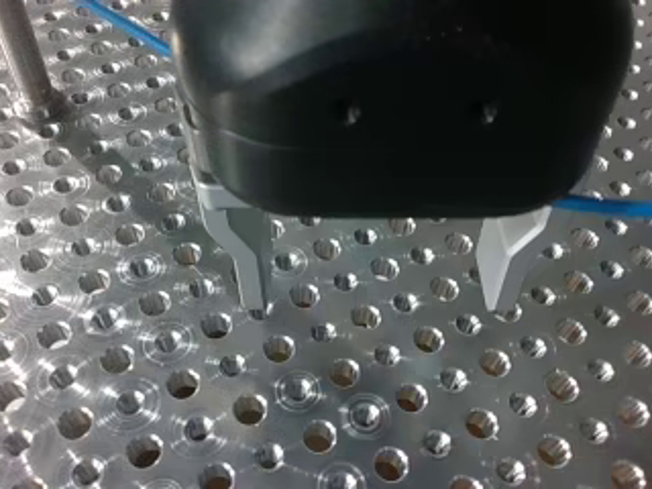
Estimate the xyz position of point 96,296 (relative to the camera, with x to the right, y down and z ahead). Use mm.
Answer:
(-68, 16, 186)

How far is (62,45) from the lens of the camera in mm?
257

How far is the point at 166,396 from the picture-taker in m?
0.168

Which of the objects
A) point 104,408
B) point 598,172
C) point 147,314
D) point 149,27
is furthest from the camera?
point 149,27

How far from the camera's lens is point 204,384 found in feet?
0.561

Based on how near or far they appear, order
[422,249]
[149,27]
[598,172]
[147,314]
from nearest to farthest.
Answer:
[147,314] < [422,249] < [598,172] < [149,27]

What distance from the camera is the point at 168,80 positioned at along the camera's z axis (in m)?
0.249

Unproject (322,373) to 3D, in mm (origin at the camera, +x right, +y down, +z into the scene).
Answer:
(-1, 37, 175)

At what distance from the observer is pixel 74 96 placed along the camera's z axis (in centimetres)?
24.0

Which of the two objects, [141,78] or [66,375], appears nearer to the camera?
[66,375]

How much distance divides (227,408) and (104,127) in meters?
0.121

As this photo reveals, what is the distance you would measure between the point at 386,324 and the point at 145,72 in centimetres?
14.5

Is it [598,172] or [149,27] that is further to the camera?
[149,27]

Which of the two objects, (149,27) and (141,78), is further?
(149,27)

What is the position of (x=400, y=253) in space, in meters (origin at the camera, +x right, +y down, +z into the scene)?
(0.025, 0.003, 0.204)

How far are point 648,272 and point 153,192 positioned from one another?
17.0cm

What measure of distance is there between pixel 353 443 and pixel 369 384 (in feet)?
0.058

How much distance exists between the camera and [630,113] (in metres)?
0.258

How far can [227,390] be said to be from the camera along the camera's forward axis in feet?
0.559

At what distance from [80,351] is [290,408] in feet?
0.201

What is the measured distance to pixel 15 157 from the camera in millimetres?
218

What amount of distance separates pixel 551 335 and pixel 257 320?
0.294 ft

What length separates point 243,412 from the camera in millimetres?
173
